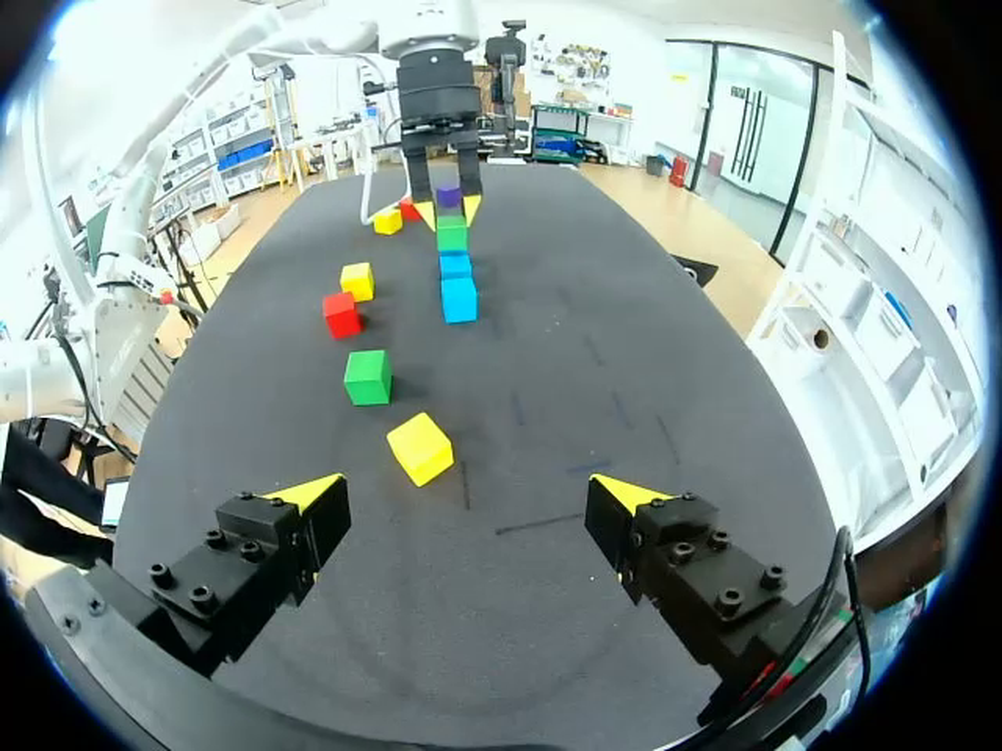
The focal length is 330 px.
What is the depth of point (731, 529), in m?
0.168
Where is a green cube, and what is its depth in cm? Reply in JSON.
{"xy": [367, 374], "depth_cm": 23.1}
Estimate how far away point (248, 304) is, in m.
0.346
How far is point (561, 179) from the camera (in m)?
0.640
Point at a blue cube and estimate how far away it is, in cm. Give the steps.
Location: (457, 290)
Edge pixels: (459, 279), (459, 321)
Span in the image = 321 - 279 = 42 px
True span ≈ 4.0 cm
Depth = focal length · true span / span in the image = 330 · 4.0 / 42 = 31.4 cm
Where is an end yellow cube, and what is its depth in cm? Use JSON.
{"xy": [387, 222], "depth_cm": 43.3}
